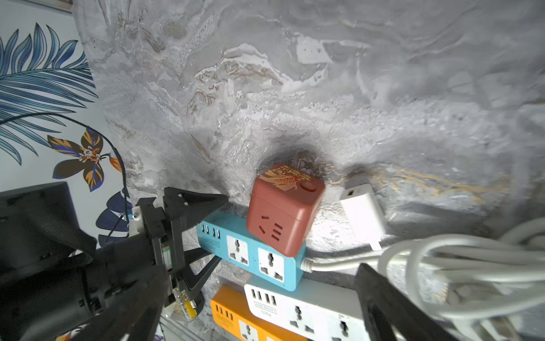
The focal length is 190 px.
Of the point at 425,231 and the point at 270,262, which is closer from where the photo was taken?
the point at 425,231

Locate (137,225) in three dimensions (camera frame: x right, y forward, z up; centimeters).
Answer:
(-14.5, 21.7, -6.1)

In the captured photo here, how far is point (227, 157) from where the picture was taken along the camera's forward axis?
0.26 meters

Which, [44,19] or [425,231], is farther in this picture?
[44,19]

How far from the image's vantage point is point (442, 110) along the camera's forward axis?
0.14 meters

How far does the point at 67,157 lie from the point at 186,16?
0.43 meters

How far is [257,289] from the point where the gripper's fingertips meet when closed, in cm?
17.9

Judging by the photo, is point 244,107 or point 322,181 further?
point 244,107

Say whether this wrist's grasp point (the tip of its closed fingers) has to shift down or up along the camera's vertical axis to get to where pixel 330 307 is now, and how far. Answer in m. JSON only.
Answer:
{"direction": "down", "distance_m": 0.083}

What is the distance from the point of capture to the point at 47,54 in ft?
1.39

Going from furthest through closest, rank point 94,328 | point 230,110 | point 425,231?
point 230,110
point 425,231
point 94,328

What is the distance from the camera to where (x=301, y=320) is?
0.22 meters

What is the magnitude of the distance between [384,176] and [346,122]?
0.06 m

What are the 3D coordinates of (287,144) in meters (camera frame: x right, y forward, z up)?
(0.024, 0.207, 0.024)

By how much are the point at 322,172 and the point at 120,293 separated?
0.24 m

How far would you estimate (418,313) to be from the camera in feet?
0.21

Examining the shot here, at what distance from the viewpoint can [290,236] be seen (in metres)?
0.16

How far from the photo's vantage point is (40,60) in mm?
417

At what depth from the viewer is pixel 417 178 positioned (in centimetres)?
15.6

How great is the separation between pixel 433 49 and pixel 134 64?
386mm

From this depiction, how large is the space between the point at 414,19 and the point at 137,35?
1.149 feet

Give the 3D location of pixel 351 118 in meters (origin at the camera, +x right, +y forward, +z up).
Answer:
(0.076, 0.169, 0.041)

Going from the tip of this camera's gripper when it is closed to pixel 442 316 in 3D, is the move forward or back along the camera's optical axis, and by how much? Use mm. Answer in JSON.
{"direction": "forward", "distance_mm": 29}

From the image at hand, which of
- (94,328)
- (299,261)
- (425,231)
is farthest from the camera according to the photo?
(299,261)

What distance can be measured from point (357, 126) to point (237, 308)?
29.4 cm

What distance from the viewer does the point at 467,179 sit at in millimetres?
141

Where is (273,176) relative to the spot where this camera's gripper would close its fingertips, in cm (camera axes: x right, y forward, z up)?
(0.7, 8.0, 4.3)
